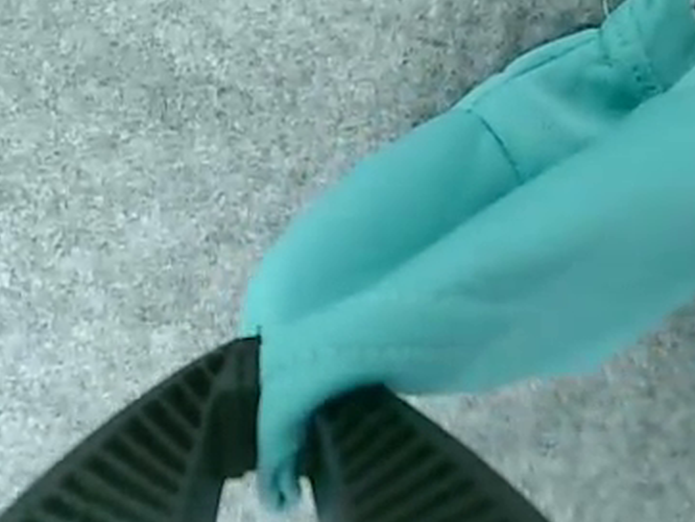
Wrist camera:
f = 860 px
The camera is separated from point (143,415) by 4.4 inches.
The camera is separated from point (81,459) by 4.0 inches.
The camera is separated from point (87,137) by 9.0 inches.
